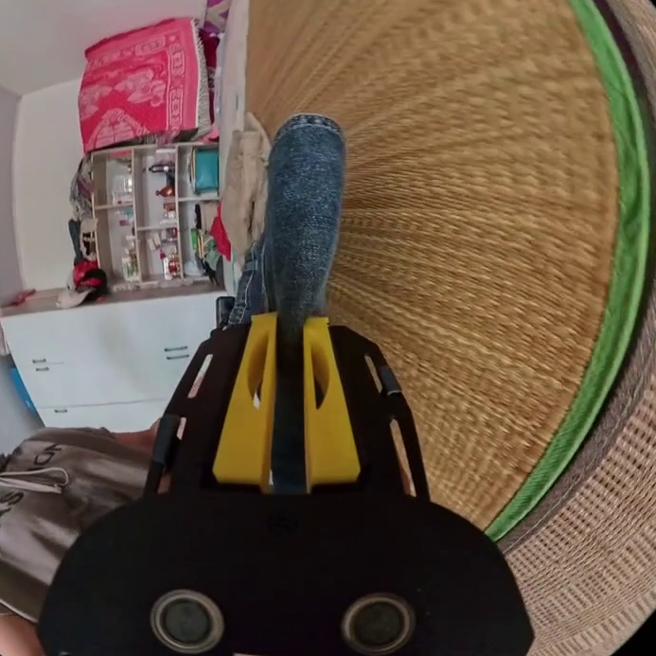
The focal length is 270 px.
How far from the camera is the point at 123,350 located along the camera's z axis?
1.86 meters

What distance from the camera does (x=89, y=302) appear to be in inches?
65.72

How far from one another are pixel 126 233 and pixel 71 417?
1.93 m

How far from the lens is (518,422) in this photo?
147mm

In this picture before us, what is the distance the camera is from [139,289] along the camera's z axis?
79.23 inches

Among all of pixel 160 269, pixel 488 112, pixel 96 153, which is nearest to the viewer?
pixel 488 112

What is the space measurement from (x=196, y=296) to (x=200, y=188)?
3.301ft

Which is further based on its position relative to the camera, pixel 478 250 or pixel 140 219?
pixel 140 219

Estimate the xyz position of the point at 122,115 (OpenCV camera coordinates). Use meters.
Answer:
(-1.478, -1.599, 1.243)

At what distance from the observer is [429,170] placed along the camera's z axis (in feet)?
0.59

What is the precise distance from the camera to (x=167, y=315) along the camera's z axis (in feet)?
6.34

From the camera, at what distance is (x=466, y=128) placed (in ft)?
0.46

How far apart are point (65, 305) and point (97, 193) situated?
1.02m

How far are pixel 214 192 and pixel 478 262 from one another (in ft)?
8.39

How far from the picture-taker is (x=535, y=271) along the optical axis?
0.417 ft

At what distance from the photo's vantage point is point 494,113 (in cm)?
11.7

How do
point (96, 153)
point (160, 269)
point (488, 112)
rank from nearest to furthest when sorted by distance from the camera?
point (488, 112) → point (96, 153) → point (160, 269)

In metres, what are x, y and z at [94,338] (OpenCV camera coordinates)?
(-1.908, 0.103, 1.698)

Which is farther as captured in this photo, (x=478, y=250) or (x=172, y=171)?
(x=172, y=171)

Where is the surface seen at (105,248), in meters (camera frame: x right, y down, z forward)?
(-2.018, -0.726, 1.877)

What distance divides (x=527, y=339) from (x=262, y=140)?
68.9 centimetres

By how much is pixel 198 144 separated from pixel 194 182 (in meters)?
0.35

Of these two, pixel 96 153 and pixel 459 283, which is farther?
pixel 96 153
